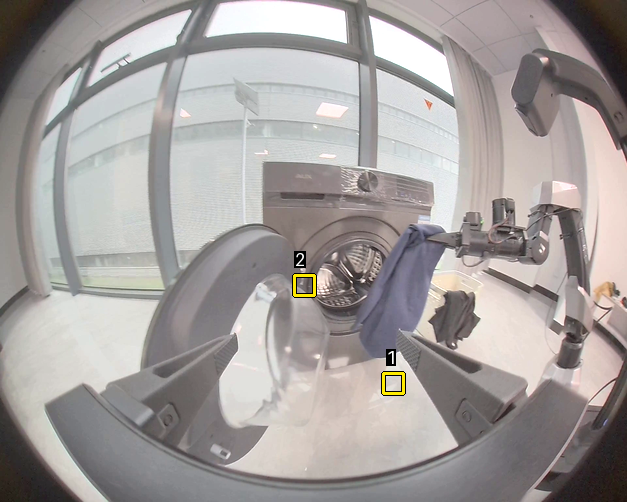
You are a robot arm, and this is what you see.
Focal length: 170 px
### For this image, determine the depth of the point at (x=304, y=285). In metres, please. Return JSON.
{"value_m": 0.533}

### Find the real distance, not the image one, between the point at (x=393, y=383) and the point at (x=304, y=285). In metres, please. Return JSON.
{"value_m": 0.625}

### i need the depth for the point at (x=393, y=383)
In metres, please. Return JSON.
{"value_m": 0.596}

